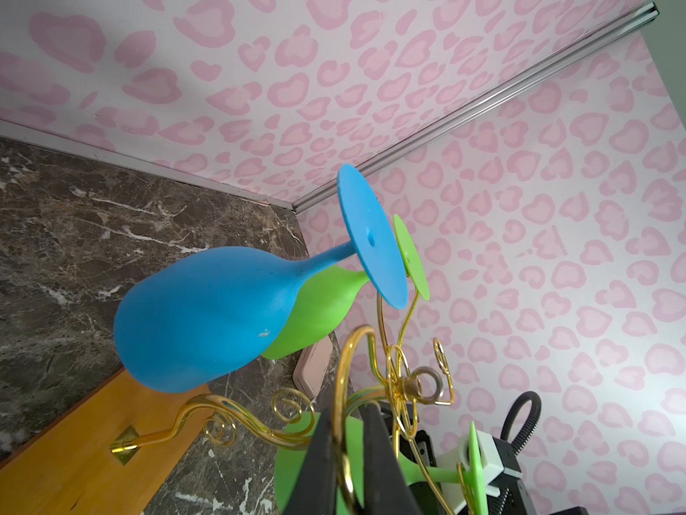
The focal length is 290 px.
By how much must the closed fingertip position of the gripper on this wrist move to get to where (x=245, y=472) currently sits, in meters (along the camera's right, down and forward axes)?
(-0.147, 0.251, 0.341)

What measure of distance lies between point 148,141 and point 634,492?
1222mm

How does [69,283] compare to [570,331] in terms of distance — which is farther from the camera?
[570,331]

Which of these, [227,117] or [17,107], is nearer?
[17,107]

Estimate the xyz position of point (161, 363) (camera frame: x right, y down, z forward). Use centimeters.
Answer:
(-10.5, 5.7, 16.9)

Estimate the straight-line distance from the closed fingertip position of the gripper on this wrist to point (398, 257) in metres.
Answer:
0.10

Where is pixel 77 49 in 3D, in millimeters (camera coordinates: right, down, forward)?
(-278, -204, 306)

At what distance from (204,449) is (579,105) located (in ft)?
3.29

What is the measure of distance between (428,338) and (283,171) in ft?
1.93

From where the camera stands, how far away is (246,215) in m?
0.66

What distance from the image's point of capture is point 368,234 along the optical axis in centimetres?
14.4

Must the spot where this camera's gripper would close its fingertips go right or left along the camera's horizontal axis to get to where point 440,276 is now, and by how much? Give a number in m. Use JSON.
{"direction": "right", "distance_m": 0.276}

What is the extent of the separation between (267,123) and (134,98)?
203mm

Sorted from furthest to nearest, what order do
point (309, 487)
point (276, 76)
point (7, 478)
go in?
1. point (276, 76)
2. point (7, 478)
3. point (309, 487)

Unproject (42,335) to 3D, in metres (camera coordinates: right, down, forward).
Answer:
(-0.301, 0.073, 0.293)

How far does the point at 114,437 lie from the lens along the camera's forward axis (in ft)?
0.98

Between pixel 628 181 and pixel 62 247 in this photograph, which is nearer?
pixel 62 247

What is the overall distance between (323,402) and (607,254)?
29.72 inches

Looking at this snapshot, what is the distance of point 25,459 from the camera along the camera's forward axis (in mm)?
242

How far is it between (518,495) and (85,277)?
1.743 feet

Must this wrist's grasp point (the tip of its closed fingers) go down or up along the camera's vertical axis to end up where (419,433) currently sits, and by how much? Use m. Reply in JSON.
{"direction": "down", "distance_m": 0.154}

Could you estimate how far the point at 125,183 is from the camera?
0.43 m

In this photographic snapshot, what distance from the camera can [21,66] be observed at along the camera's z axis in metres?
0.30

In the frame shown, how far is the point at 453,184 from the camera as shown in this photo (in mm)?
794

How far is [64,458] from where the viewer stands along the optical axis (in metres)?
0.26

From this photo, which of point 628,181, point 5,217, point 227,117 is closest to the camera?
point 5,217

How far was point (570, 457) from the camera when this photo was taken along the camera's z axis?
713mm
